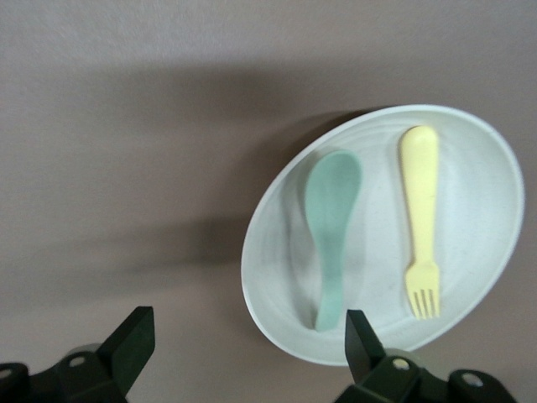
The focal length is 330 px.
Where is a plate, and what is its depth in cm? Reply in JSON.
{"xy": [470, 210], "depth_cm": 24.6}
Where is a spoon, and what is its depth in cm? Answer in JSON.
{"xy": [331, 227], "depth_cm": 21.9}
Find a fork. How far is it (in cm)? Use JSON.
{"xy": [420, 215], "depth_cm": 23.2}
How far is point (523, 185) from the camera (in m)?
0.252
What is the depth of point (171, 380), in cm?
25.9
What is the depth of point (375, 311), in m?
0.271
